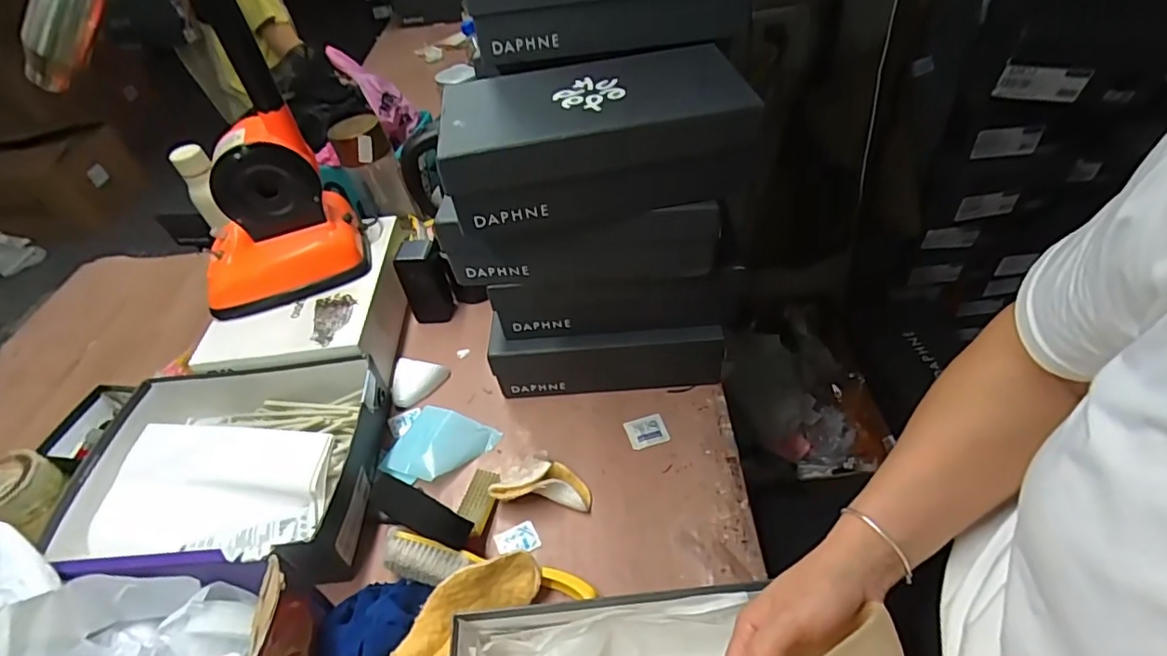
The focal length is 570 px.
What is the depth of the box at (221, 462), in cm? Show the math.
Edge pixels: (40, 548), (385, 385)
Physical size ≈ 45.8 cm
Size in pixels = √((385 - 40)² + (548 - 385)²) = 382 px
Depth = focal length × physical size / size in pixels = 570 × 45.8 / 382 = 68.3 cm
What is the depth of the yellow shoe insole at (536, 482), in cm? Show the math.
Edge pixels: (489, 487), (592, 501)
Physical size ≈ 12.0 cm
Size in pixels = √((592 - 489)² + (501 - 487)²) = 104 px
Depth = focal length × physical size / size in pixels = 570 × 12.0 / 104 = 65.8 cm
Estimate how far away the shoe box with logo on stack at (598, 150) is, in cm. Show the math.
Edge pixels: (436, 163), (762, 112)
Physical size ≈ 33.9 cm
Size in pixels = √((762 - 436)² + (163 - 112)²) = 330 px
Depth = focal length × physical size / size in pixels = 570 × 33.9 / 330 = 58.6 cm
